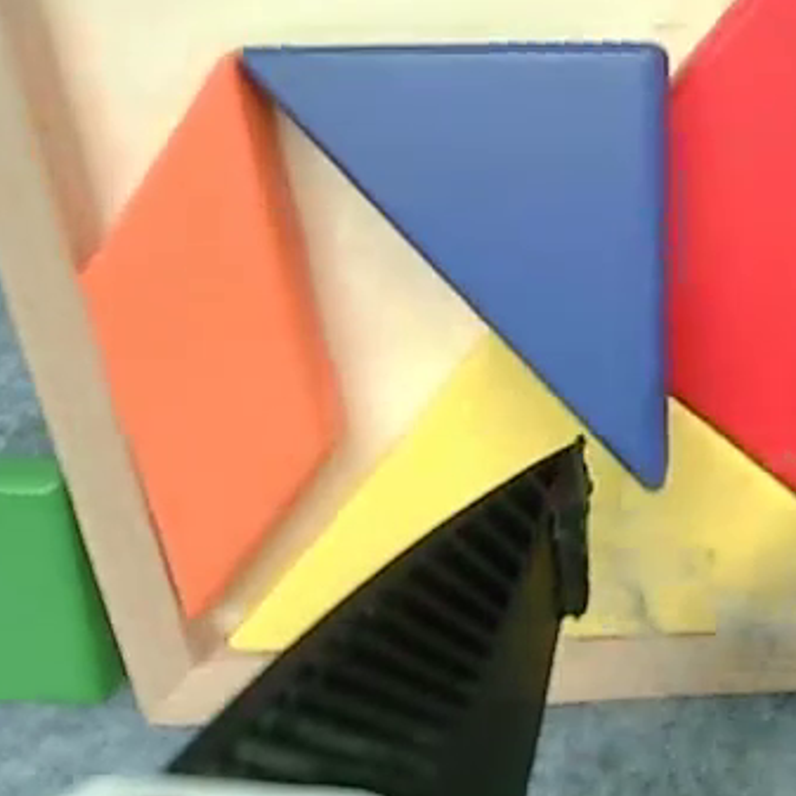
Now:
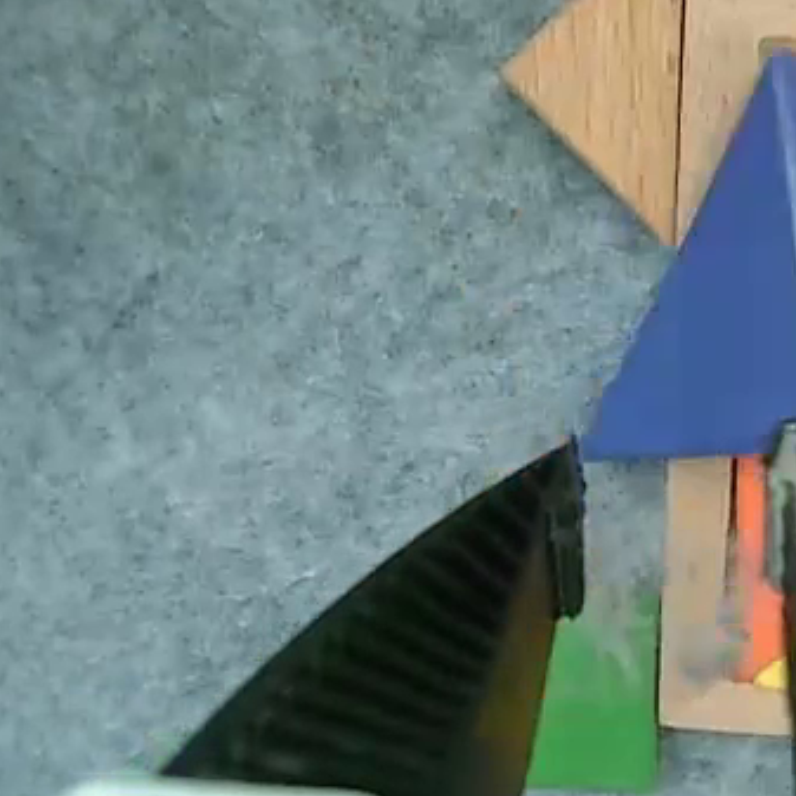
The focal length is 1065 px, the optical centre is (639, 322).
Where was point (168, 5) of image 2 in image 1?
out of view
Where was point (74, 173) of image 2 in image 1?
out of view
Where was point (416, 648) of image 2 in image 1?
on the gripper
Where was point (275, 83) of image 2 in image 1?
out of view
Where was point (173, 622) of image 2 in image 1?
out of view
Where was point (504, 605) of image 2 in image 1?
on the gripper
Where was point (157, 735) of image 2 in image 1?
out of view
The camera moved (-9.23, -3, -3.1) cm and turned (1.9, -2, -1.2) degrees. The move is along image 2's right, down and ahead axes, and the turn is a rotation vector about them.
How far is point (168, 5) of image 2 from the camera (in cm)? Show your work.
Match in image 1: out of view, so can't triangulate
Estimated depth ≈ 15.3 cm
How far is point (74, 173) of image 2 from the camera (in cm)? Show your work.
Match in image 1: out of view, so can't triangulate
Estimated depth ≈ 16.1 cm
